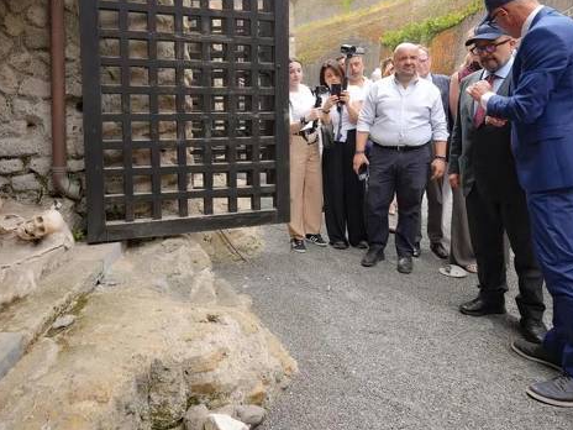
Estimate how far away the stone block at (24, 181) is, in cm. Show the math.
Edge pixels: (10, 184), (41, 182)
True size ≈ 20.2 cm
Size in pixels = √((41 − 10)² + (184 − 182)²) = 31 px
Focal length ≈ 530 px
Distance from the camera = focal length × true size ÷ size in pixels = 530 × 20.2 ÷ 31 = 345.4 cm
